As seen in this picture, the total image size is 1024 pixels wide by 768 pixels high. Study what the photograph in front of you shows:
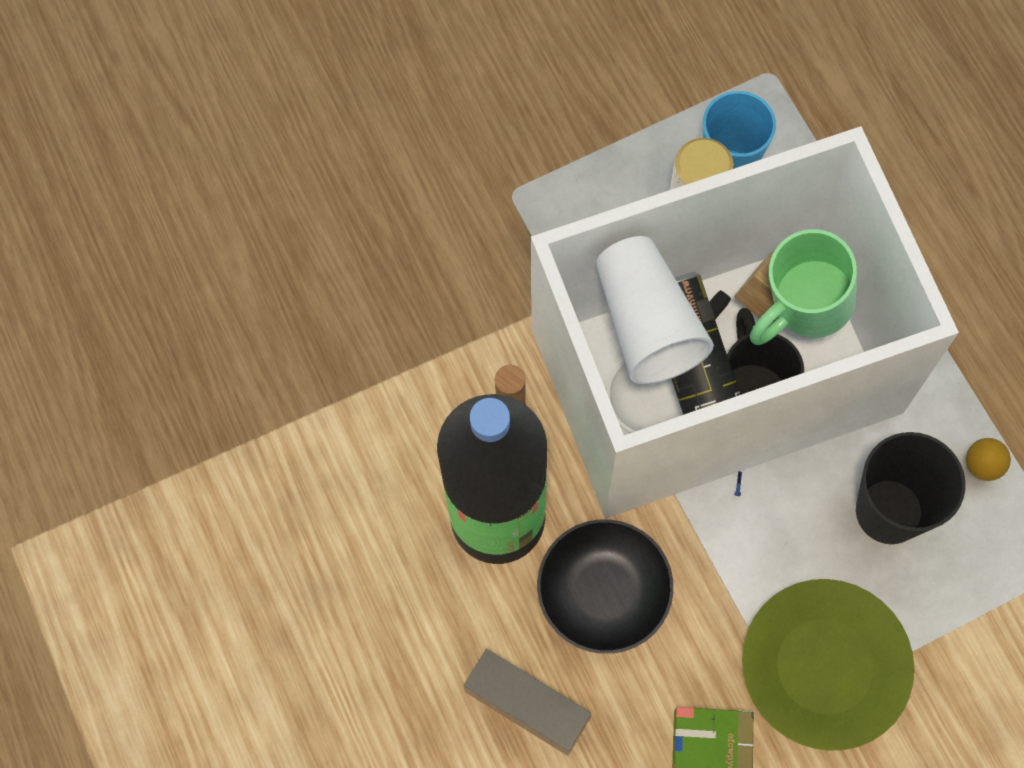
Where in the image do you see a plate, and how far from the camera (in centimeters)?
(828, 664), 151.5 centimeters

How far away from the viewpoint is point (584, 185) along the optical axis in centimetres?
167.2

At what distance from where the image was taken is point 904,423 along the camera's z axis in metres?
1.590

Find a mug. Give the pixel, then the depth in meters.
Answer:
(809,284), 1.504 meters

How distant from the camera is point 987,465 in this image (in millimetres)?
1539

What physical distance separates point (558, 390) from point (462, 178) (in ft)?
3.591

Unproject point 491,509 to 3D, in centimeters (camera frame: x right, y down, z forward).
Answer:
(-1.7, 10.1, 136.2)

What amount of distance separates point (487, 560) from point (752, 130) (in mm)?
487

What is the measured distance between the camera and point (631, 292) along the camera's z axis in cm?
141.5

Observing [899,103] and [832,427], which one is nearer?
[832,427]

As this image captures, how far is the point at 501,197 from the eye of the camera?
2608mm

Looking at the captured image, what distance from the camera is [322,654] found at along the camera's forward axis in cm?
152.9

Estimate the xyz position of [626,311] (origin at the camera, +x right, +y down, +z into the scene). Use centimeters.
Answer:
(9.6, -6.1, 141.4)

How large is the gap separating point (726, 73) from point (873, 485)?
125.0 centimetres

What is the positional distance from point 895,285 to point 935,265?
1148mm

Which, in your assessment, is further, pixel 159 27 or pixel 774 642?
pixel 159 27

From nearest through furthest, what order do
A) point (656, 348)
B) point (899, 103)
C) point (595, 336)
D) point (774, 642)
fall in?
point (656, 348)
point (774, 642)
point (595, 336)
point (899, 103)

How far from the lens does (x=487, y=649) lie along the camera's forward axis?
149.0 cm

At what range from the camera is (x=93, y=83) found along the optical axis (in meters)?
2.679
